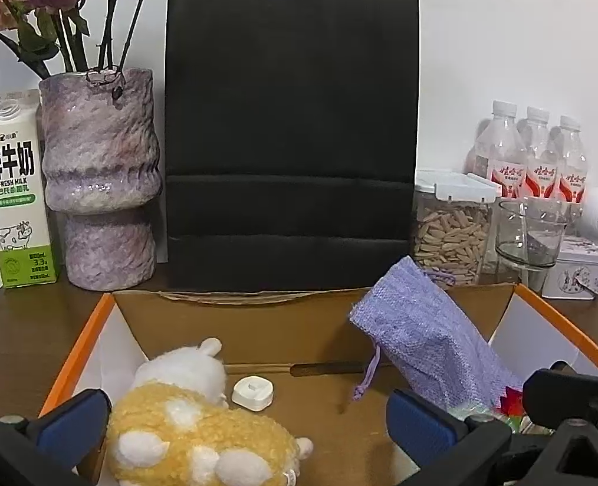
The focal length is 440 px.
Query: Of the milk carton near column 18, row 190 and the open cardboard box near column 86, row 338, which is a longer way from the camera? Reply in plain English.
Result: Looks like the milk carton.
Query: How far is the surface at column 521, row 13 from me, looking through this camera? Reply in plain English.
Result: Close to 50.4 centimeters.
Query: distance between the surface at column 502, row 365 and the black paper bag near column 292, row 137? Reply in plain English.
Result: ~28.4 centimeters
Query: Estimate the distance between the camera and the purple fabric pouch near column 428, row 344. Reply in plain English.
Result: The camera is 26.7 centimeters from the purple fabric pouch near column 428, row 344.
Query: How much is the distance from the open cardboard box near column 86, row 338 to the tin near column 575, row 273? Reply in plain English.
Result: Just about 54.2 centimeters.
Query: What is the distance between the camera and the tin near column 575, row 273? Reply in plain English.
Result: That's 48.3 centimeters.
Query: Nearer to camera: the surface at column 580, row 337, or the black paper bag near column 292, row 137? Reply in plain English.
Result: The surface at column 580, row 337, it seems.
